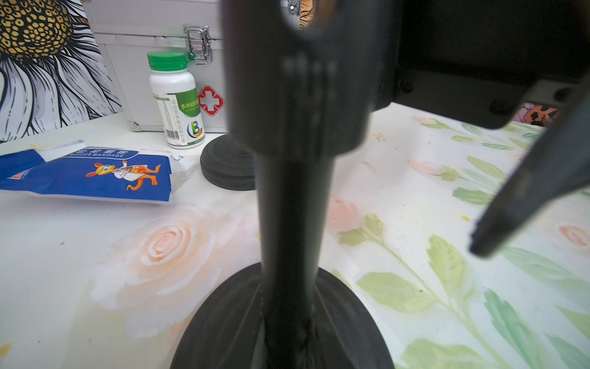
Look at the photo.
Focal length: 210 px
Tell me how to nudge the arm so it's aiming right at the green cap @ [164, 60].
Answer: left 14.3 centimetres, up 9.4 centimetres
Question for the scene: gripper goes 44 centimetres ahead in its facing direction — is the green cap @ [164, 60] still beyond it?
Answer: nope
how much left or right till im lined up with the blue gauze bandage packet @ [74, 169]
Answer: left 19.1 centimetres
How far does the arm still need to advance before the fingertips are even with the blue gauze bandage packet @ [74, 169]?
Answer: around 10.6 centimetres
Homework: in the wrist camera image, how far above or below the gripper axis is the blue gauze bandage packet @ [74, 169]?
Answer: up 1.1 centimetres
